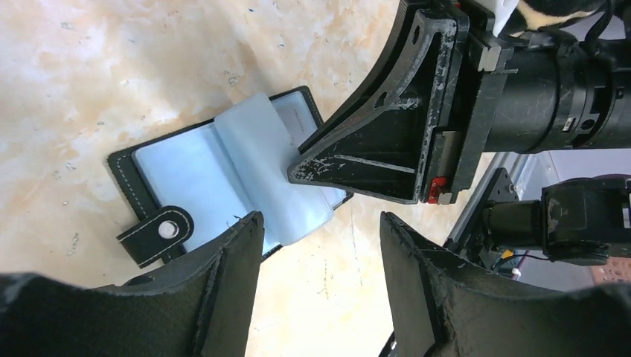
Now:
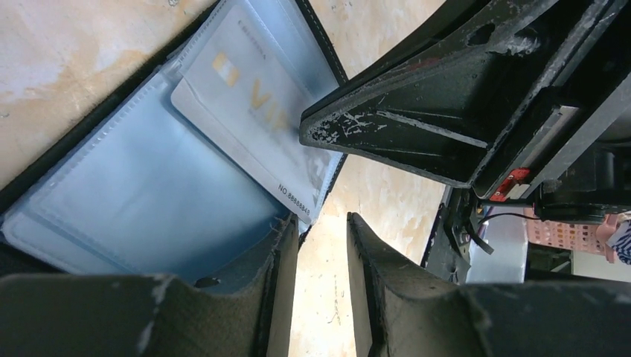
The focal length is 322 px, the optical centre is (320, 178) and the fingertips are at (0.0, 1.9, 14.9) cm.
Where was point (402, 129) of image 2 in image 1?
[356, 165]
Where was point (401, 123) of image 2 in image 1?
[353, 161]
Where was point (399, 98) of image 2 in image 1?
[348, 144]
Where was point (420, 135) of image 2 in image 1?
[369, 168]
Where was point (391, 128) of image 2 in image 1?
[349, 165]
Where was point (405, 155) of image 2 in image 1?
[364, 184]
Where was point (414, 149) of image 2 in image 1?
[370, 179]
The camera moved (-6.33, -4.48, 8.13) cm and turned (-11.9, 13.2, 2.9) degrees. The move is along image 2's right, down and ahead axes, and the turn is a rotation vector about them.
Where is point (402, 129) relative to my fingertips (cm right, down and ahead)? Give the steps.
Same point in image 1: (356, 165)
Lens distortion: small
Corrected for the turn = (356, 165) rotated by (11.9, -13.2, -2.9) degrees = (279, 96)
Shift in x = 279 - 402 = -123 px
Pixels from centre = 279 - 320 = -41 px
Depth = (focal length * move right - pixels from centre * move ahead) / shift = (322 * (-6.33) - (-41) * 8.13) / (-123) = (-2038.26 - (-333.33)) / (-123) = -1704.93 / (-123) = 13.9 cm
Right of the camera = (x - centre x) * depth / focal length = (402 - 320) * 13.9 / 322 = 3.5 cm
Down from the camera = (y - centre y) * depth / focal length = (129 - 178) * 13.9 / 322 = -2.1 cm
Offset = (right, down, depth) - fingertips = (3.5, -2.1, 13.9) - (0.0, 1.9, 14.9) = (3.5, -4.0, -1.0) cm
If I closed now, would that point be between the fingertips? no
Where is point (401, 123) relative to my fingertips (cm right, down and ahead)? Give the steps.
Same point in image 1: (353, 161)
Lens distortion: small
Corrected for the turn = (353, 161) rotated by (11.9, -13.2, -2.9) degrees = (275, 92)
Shift in x = 275 - 401 = -126 px
Pixels from centre = 275 - 320 = -45 px
Depth = (focal length * move right - pixels from centre * move ahead) / shift = (322 * (-6.33) - (-45) * 8.13) / (-126) = (-2038.26 - (-365.85)) / (-126) = -1672.41 / (-126) = 13.3 cm
Right of the camera = (x - centre x) * depth / focal length = (401 - 320) * 13.3 / 322 = 3.3 cm
Down from the camera = (y - centre y) * depth / focal length = (123 - 178) * 13.3 / 322 = -2.3 cm
Offset = (right, down, depth) - fingertips = (3.3, -2.3, 13.3) - (0.0, 1.9, 14.9) = (3.3, -4.2, -1.6) cm
If I closed now, would that point be between the fingertips? no
